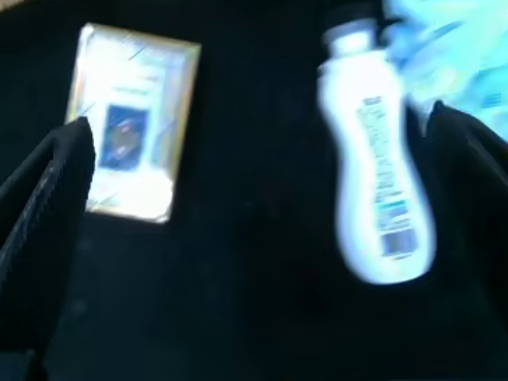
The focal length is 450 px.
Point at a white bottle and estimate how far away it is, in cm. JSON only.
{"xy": [386, 220], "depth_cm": 23.3}
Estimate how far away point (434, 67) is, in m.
0.195
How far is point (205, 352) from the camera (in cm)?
26.3
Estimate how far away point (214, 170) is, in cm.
26.2
